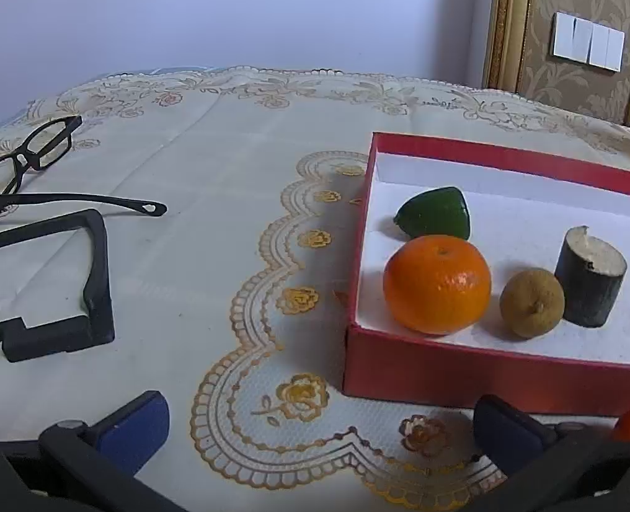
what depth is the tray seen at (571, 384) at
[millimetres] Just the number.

133

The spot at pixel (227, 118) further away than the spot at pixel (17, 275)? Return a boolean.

True

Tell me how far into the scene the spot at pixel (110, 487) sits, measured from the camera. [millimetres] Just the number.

67

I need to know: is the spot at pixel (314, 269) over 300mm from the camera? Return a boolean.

False

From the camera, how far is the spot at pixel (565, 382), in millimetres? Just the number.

134

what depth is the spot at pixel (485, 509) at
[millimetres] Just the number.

62

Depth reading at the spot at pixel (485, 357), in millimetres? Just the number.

133

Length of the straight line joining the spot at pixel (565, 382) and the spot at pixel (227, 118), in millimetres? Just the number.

369

